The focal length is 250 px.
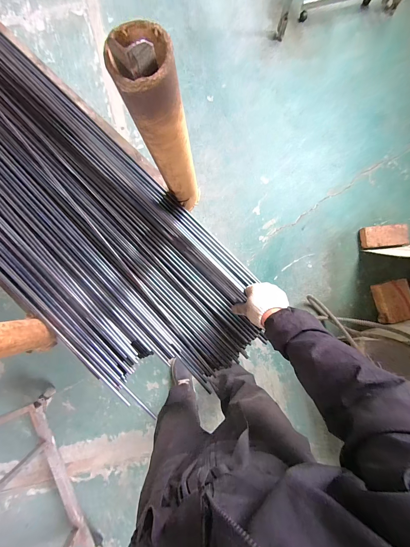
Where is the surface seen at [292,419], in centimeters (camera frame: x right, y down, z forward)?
(44.3, 73.7, 125.2)

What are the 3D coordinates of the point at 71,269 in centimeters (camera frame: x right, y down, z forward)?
(-39.7, -1.1, 73.4)

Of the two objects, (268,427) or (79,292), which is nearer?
(268,427)

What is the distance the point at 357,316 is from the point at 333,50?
5.233 ft

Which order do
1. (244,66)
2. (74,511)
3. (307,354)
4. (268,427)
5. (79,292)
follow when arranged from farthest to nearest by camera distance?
(244,66) > (74,511) > (79,292) > (268,427) > (307,354)

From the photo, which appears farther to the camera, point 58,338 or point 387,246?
point 387,246

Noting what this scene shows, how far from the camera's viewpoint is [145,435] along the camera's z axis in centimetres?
129.1

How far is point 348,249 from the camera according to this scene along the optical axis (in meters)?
1.352

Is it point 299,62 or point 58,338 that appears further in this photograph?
point 299,62

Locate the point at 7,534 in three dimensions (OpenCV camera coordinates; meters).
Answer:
(-1.016, 1.348, 1.276)

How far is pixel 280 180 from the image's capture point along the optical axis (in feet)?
4.560

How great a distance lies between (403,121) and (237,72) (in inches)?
39.62

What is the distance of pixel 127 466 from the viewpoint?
1292 millimetres

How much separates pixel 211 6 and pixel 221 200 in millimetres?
1278

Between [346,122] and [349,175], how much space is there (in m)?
0.309

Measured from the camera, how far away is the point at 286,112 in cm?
144.5

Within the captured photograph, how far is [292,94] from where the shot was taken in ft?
4.775

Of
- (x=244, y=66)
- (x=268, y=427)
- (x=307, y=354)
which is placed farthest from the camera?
(x=244, y=66)

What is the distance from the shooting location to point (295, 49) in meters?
1.504

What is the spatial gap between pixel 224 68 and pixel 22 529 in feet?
9.274

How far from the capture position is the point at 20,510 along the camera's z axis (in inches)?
50.44

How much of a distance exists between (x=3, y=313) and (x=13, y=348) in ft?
3.561

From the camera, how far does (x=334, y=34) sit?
1522 mm
